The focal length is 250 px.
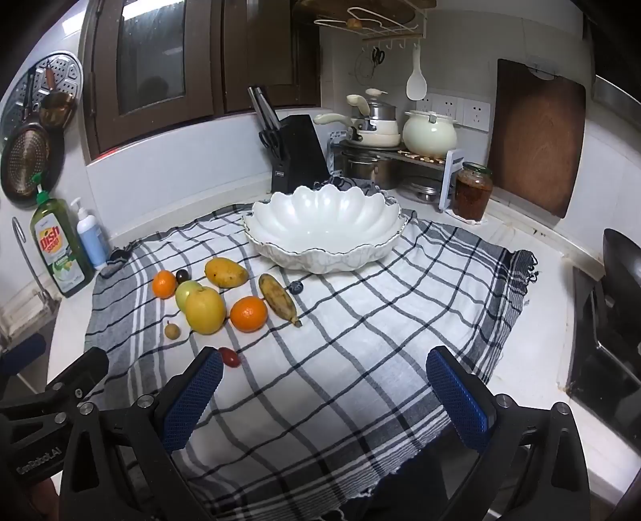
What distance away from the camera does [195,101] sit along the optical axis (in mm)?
461

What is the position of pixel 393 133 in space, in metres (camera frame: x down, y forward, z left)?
(-0.427, 0.635, -0.208)

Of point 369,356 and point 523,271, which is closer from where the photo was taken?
point 369,356

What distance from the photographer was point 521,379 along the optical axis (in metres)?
0.218

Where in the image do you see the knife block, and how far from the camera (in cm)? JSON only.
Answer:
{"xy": [297, 156], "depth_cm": 60.7}

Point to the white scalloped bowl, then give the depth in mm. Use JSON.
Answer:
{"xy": [321, 225], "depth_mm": 517}

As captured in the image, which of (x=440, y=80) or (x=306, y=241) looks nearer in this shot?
(x=306, y=241)

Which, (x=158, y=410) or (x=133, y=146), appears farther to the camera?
(x=133, y=146)

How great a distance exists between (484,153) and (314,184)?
0.530 meters

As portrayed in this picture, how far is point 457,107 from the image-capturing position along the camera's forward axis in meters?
0.535

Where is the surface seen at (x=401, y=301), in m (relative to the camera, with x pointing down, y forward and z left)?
(0.038, 0.342, -0.111)

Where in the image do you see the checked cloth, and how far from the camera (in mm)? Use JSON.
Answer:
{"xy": [361, 341], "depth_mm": 289}

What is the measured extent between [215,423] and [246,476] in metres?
0.065

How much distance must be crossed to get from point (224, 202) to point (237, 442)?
617 mm

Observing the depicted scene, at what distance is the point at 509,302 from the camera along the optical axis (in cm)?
31.3

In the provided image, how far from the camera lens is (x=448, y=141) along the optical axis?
0.531 metres

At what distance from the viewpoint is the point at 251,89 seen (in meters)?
0.474

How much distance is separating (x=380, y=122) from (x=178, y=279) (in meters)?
0.661

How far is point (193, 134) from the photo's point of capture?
19.59 inches

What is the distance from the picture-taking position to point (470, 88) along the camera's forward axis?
18.61 inches
